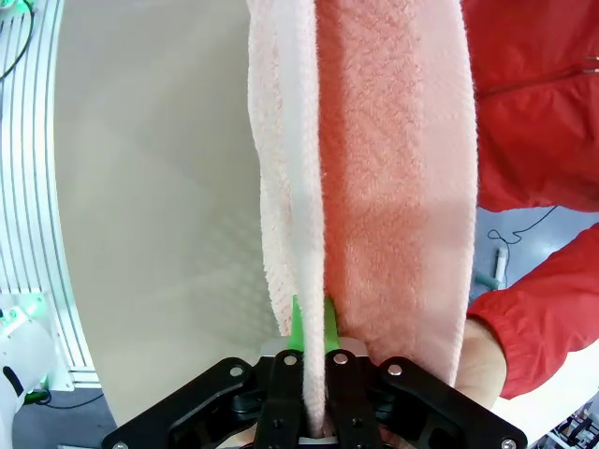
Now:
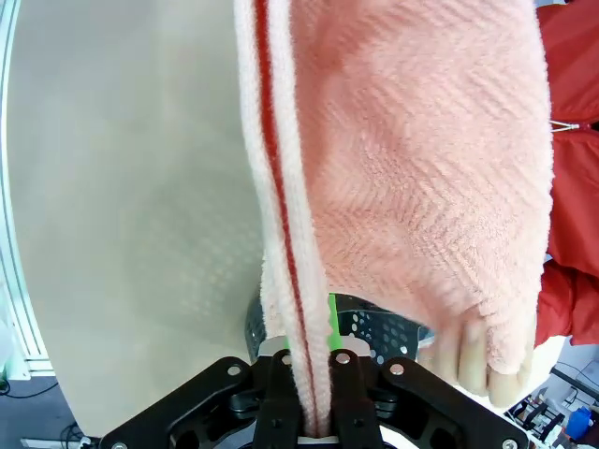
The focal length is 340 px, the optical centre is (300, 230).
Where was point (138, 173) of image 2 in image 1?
[196, 182]
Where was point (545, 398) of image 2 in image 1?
[589, 413]
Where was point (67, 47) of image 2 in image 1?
[117, 50]
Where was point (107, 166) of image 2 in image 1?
[163, 173]
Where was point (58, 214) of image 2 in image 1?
[110, 224]
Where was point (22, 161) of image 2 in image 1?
[71, 168]
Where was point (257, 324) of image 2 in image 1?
hidden
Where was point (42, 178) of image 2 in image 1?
[93, 185]
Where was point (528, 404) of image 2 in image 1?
[573, 419]
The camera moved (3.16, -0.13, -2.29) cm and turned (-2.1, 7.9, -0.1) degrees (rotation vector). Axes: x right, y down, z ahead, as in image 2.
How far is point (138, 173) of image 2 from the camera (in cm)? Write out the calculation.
Same point in image 1: (196, 182)
Lens distortion: too large to triangulate
Estimated depth ≈ 45.8 cm
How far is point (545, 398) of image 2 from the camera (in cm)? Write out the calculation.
Same point in image 1: (589, 413)
Lens distortion: too large to triangulate
Estimated depth ≈ 320.6 cm
